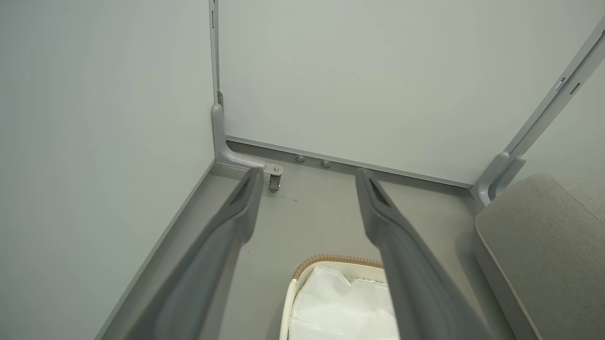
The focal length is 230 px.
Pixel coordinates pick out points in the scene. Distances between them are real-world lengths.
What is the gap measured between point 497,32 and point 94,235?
2.988ft

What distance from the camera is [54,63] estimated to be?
0.653 feet

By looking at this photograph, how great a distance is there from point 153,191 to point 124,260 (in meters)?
0.121

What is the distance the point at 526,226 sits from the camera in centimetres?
47.5

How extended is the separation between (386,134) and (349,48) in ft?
0.958

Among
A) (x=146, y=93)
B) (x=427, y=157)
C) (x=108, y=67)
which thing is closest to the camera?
(x=108, y=67)

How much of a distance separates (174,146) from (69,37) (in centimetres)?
25.6

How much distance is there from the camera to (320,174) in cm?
84.9

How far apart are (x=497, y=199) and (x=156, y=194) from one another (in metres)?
0.789

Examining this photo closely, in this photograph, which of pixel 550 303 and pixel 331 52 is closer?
pixel 550 303

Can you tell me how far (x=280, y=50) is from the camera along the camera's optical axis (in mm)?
614

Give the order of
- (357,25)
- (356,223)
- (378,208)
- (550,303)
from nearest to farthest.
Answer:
1. (378,208)
2. (550,303)
3. (357,25)
4. (356,223)

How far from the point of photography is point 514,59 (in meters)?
0.582

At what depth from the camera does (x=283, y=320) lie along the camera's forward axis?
318mm

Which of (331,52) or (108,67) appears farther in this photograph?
(331,52)

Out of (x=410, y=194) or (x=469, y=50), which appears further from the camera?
(x=410, y=194)

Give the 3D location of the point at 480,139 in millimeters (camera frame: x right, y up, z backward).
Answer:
(574, 74, -723)

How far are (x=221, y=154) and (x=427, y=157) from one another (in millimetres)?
674

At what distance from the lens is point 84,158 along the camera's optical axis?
255mm

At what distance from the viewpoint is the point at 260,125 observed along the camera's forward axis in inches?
29.74

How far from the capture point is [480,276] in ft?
2.012

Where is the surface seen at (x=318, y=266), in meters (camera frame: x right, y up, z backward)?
(0.030, -0.194, -0.426)

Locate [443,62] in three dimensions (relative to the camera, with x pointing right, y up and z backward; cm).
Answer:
(37.6, 26.9, -60.2)
